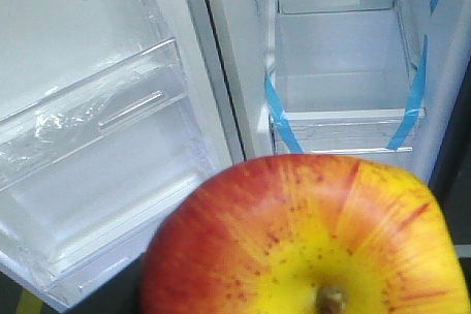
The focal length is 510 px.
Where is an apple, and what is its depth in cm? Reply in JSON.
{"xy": [306, 302], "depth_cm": 9.4}
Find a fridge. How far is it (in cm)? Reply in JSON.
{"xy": [154, 59], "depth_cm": 51.4}
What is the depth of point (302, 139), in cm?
100.6
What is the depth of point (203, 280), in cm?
9.1
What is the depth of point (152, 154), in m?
0.730
